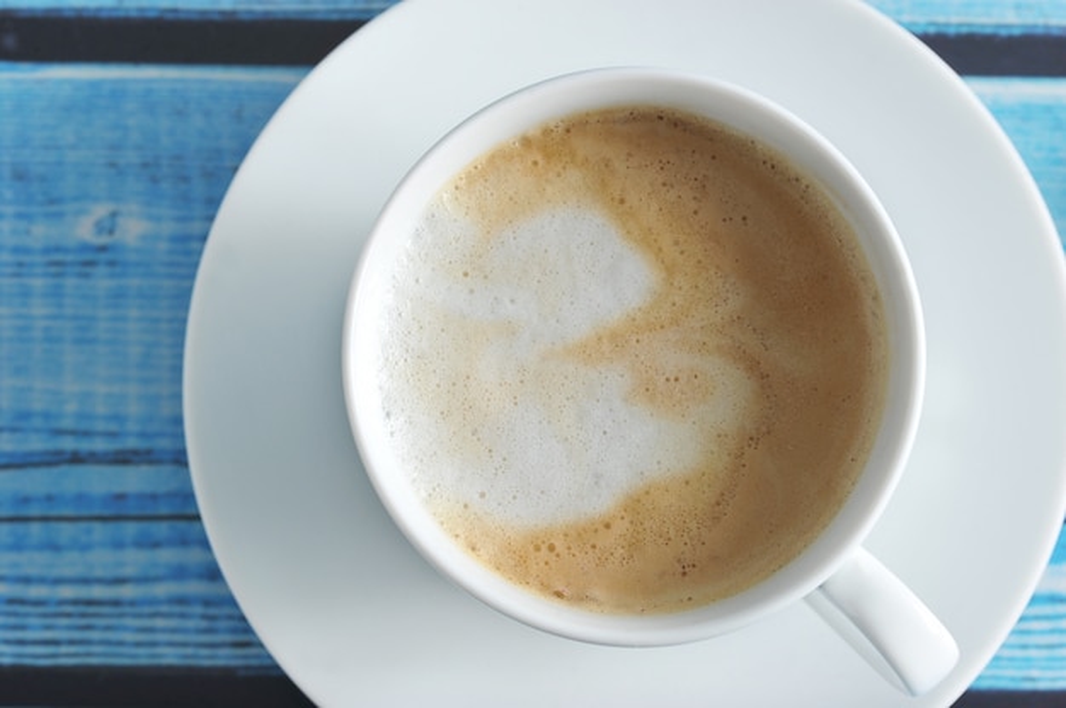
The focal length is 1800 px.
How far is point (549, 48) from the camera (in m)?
0.316
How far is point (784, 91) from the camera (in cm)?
31.8
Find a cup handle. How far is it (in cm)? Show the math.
Location: (886, 623)
Endpoints: (835, 574), (942, 678)
Span in the image = sqrt((942 - 835)**2 + (678 - 574)**2) = 149 px
Physical span ~ 2.4 cm
Depth = focal length * physical span / span in the image = 1800 * 2.4 / 149 = 29.0 cm
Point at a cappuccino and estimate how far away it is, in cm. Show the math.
Location: (632, 361)
Endpoints: (387, 295), (877, 428)
Span in the image = sqrt((877 - 387)**2 + (428 - 295)**2) = 508 px
Physical span ~ 8.8 cm
Depth = focal length * physical span / span in the image = 1800 * 8.8 / 508 = 31.2 cm
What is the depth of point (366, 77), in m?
0.316
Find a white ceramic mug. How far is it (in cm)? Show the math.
Location: (835, 548)
Endpoints: (441, 140), (942, 676)
Span in the image = sqrt((942 - 441)**2 + (676 - 140)**2) = 734 px
Physical span ~ 12.0 cm
Depth = focal length * physical span / span in the image = 1800 * 12.0 / 734 = 29.4 cm
